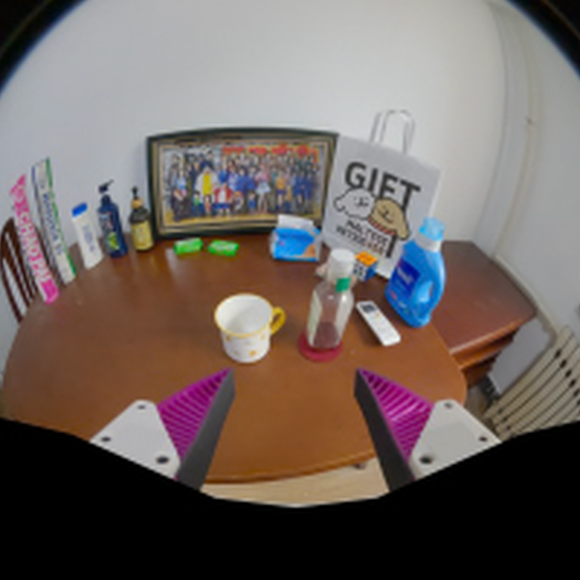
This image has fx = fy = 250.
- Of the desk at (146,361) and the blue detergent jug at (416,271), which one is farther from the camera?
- Farther: the blue detergent jug
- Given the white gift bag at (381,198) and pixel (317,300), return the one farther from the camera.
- The white gift bag at (381,198) sits farther back.
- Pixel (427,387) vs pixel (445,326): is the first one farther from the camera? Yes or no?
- no
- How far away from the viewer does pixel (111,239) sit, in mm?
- Roughly 612 millimeters from the viewpoint.
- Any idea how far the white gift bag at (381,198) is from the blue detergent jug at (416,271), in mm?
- Approximately 215 millimeters.
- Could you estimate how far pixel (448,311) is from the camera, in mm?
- 687 millimeters from the camera.
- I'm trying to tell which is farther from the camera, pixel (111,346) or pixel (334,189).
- Pixel (334,189) is more distant.
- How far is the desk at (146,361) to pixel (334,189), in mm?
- It's about 639 millimeters.
